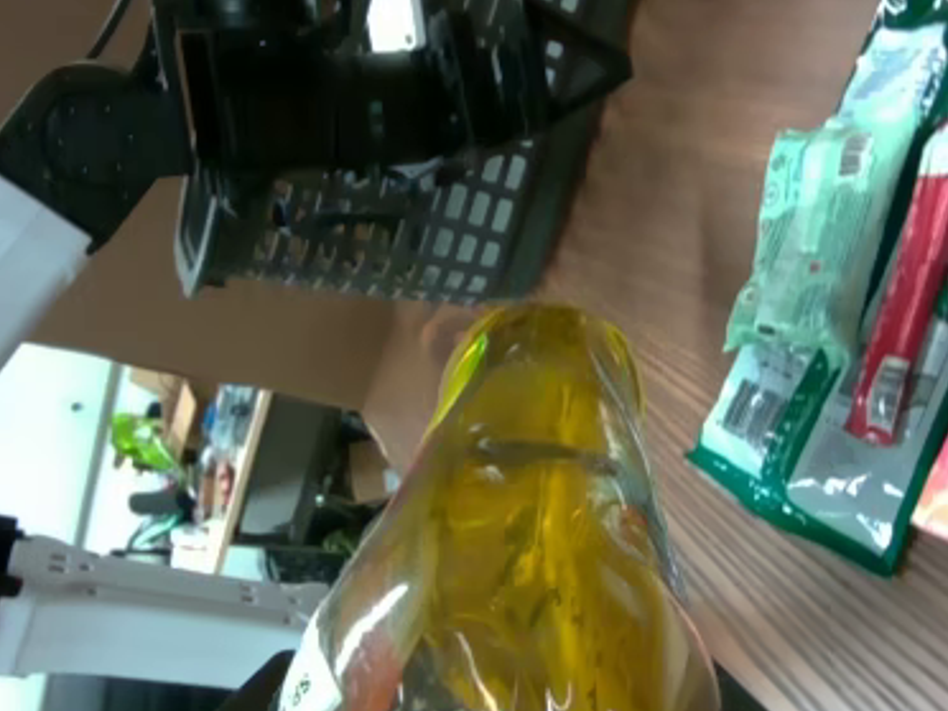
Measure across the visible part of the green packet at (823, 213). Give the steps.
Actual size: about 12.2 cm
Opposite edges: (788, 343), (852, 112)
Size in the image = sqrt((852 - 788)^2 + (343 - 112)^2) = 240 px
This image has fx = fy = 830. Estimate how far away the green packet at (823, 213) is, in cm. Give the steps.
Depth = focal length * actual size / size in the image = 830 * 12.2 / 240 = 42.2 cm
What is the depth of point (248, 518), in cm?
273.6
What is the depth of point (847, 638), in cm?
38.9
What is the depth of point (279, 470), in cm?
275.1
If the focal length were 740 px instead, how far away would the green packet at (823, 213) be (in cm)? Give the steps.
Depth = focal length * actual size / size in the image = 740 * 12.2 / 240 = 37.6 cm
